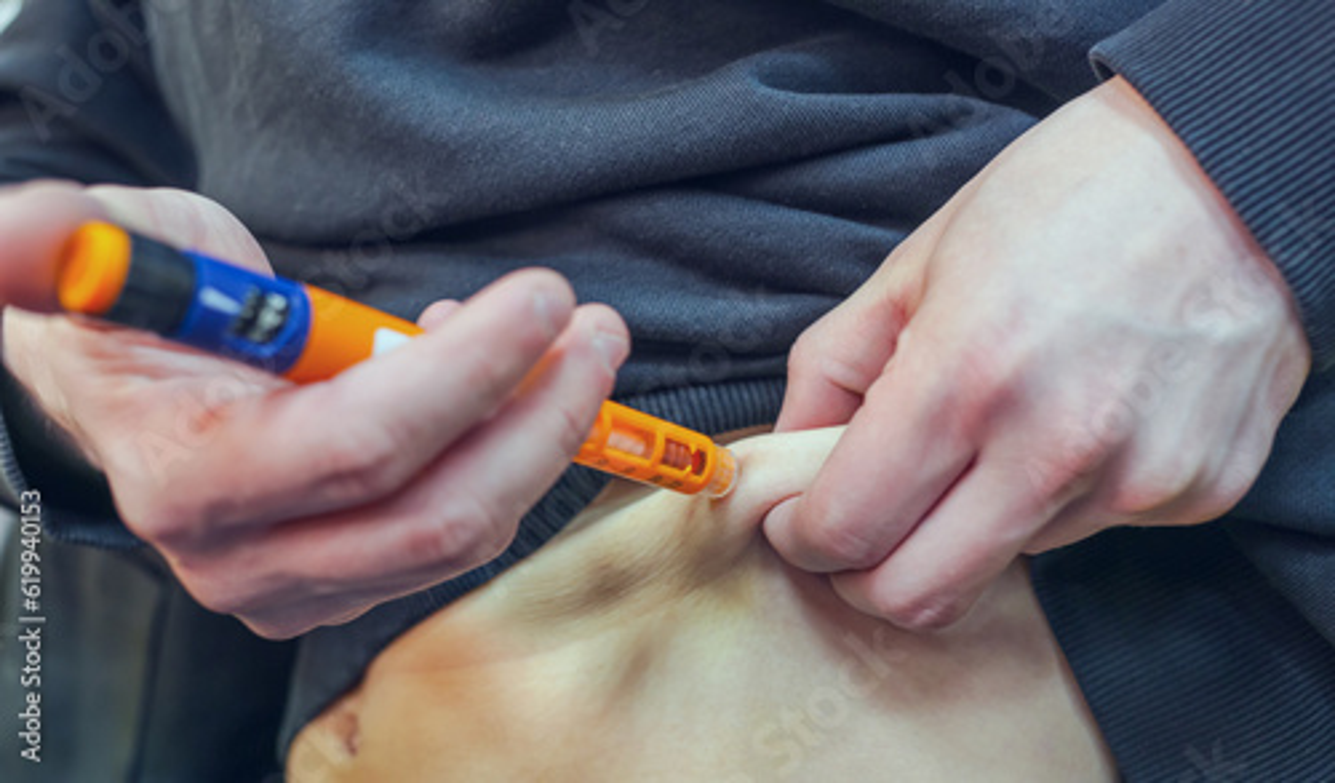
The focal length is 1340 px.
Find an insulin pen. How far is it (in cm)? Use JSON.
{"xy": [327, 340], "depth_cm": 29.2}
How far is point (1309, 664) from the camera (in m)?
0.411
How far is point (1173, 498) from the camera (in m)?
0.349
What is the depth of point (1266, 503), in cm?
38.2
